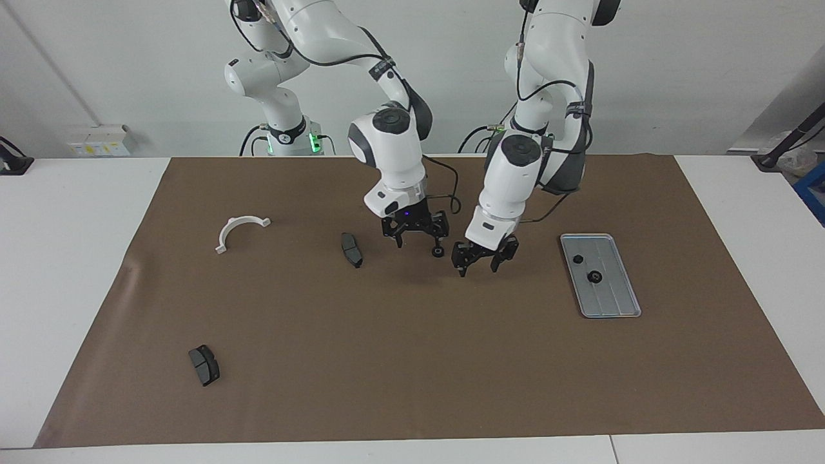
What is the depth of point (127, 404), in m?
0.806
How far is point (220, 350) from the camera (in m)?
0.872
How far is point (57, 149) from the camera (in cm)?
193.6
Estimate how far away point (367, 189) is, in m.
1.162
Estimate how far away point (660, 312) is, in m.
0.950
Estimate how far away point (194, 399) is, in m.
0.811
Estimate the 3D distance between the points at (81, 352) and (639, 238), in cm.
137.3
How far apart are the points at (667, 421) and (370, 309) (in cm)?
66.6
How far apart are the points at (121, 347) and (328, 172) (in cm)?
67.0
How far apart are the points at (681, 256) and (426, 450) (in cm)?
82.2
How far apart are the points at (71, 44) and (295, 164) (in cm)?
113.7
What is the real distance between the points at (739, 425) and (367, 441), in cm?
75.8
